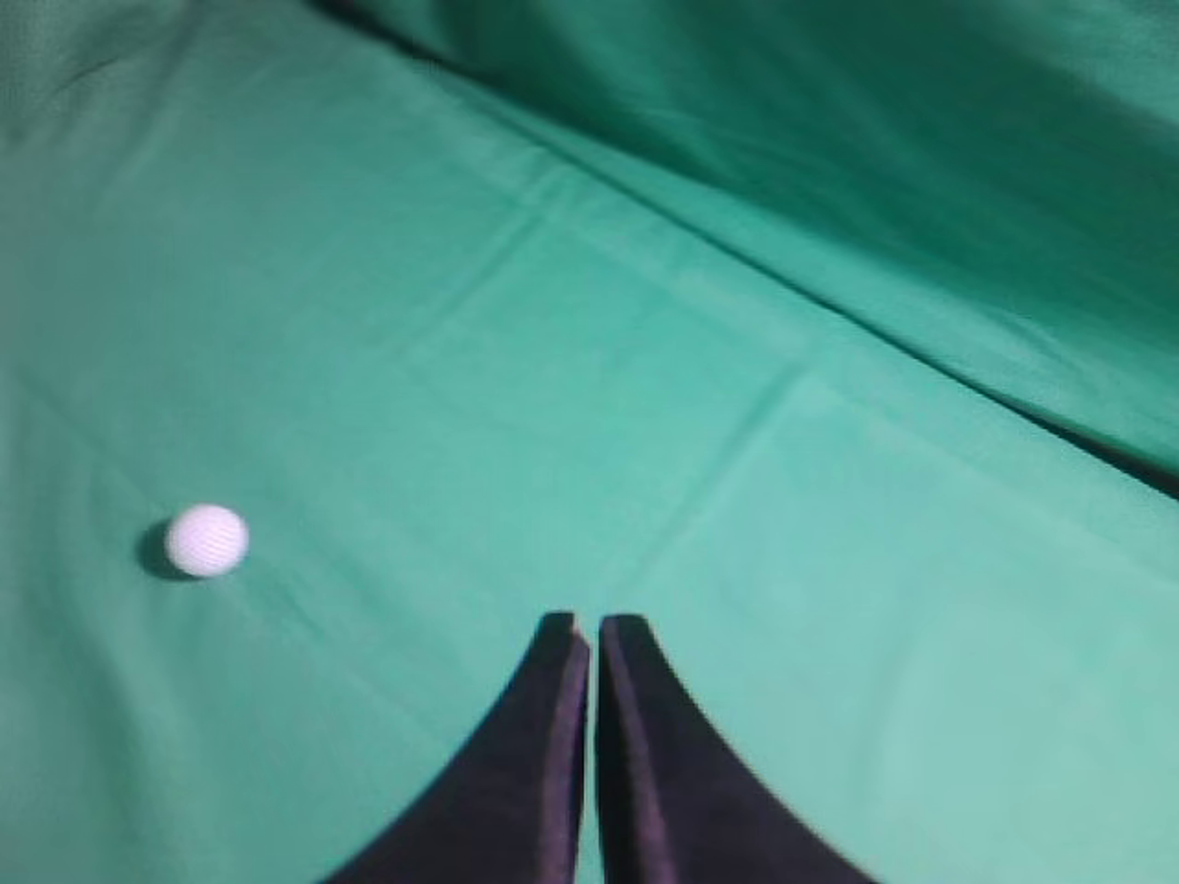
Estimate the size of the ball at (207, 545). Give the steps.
Real size ~ 4.2 cm
Opposite edges: (207, 503), (207, 577)
Size in pixels = 577 - 503 = 74 px
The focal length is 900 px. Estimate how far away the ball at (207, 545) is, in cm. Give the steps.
Distance = focal length * real size / size in pixels = 900 * 4.2 / 74 = 51.1 cm
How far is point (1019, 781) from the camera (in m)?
0.47
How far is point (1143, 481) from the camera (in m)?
0.56
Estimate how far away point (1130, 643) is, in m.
0.50
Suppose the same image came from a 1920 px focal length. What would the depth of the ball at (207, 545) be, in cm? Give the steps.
Distance = focal length * real size / size in pixels = 1920 * 4.2 / 74 = 109.0 cm
